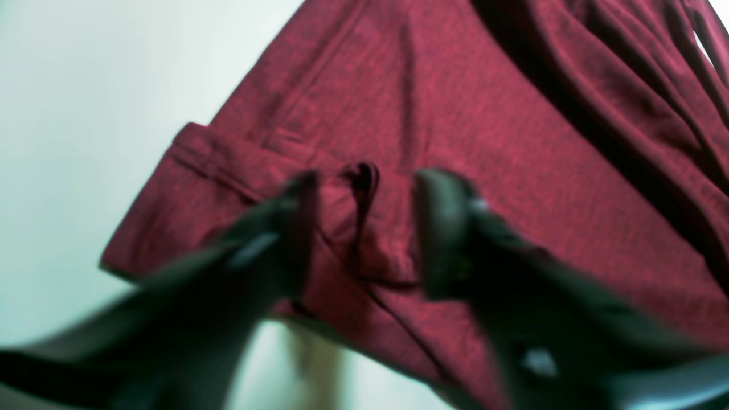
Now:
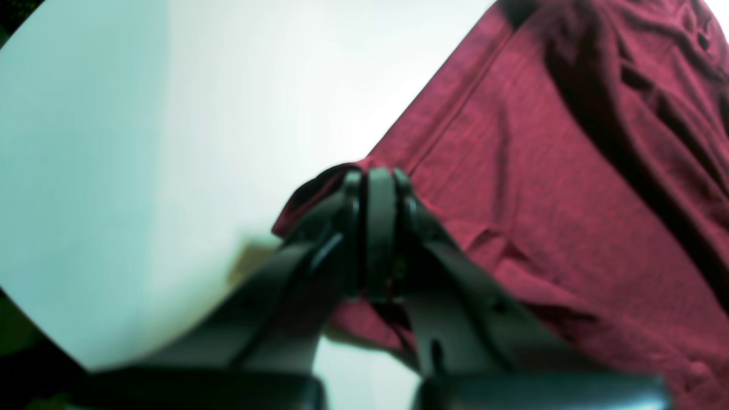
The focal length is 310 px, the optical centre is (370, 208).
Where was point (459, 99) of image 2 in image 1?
[350, 16]
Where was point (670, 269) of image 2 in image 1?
[604, 196]
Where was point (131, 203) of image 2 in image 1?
out of view
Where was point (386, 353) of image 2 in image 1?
[277, 324]
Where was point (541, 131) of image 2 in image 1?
[453, 51]
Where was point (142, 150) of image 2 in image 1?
out of view
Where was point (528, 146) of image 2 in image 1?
[438, 69]
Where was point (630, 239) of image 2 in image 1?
[560, 166]
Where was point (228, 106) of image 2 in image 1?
[37, 39]
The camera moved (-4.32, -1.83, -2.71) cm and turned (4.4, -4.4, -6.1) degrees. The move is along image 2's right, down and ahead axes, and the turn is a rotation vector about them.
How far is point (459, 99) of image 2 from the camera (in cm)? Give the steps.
Same point in image 1: (350, 16)
Lens distortion: small
Without the rotation = (350, 16) rotated by (-4.4, 4.4, 6.1) degrees = (393, 48)
Shift in x = 393 - 459 = -66 px
Pixels from centre = 393 - 370 = 23 px
Depth = (focal length · move right - pixels from centre · move ahead) / shift = (310 · (-4.32) - 23 · (-2.71)) / (-66) = (-1339.2 - (-62.33)) / (-66) = -1276.87 / (-66) = 19.3 cm
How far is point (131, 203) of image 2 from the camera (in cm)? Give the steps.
Same point in image 1: out of view, so can't triangulate
Depth by eye ≈ 14.8 cm
